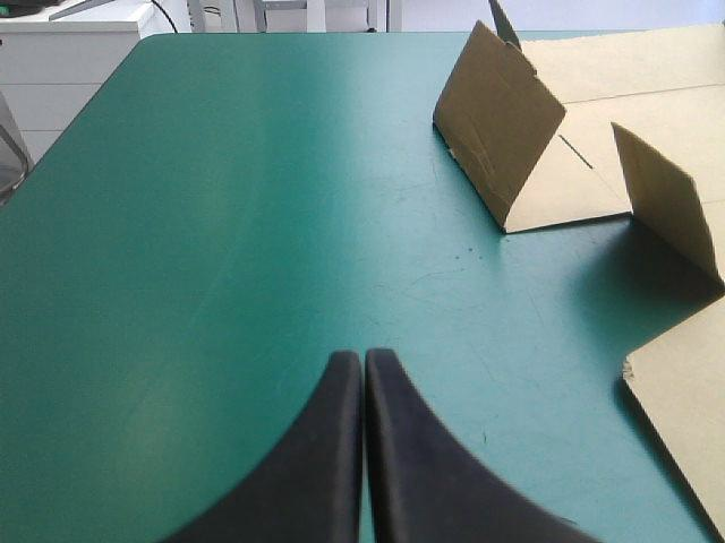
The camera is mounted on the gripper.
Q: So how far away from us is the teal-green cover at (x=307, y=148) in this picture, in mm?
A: About 519 mm from the camera.
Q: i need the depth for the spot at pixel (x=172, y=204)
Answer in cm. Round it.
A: 46 cm.
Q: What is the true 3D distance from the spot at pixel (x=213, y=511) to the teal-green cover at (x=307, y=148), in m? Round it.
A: Straight line: 0.47 m.
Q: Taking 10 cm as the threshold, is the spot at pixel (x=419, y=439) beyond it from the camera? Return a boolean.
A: false
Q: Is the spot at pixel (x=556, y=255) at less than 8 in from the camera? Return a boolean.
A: false
